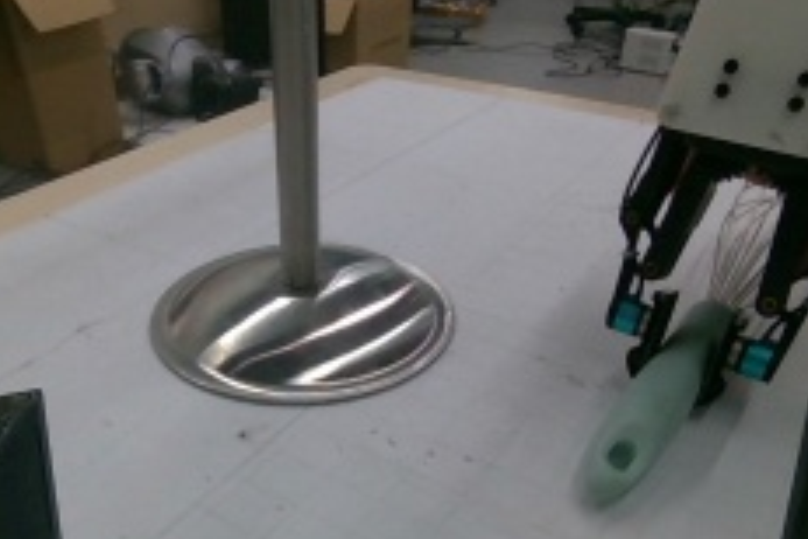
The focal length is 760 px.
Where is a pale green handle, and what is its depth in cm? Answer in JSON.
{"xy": [655, 407], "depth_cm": 28.1}
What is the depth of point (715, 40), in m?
0.239
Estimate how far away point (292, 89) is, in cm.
30.5
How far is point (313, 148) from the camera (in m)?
0.324
